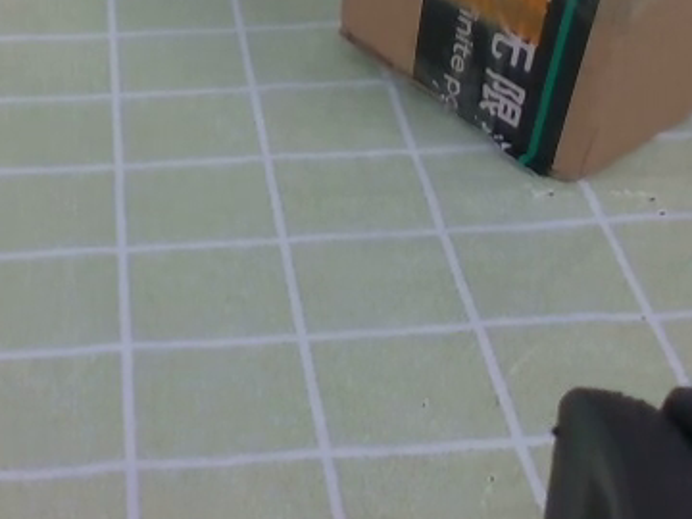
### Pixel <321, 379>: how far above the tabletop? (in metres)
0.000

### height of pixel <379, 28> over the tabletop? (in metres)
0.016

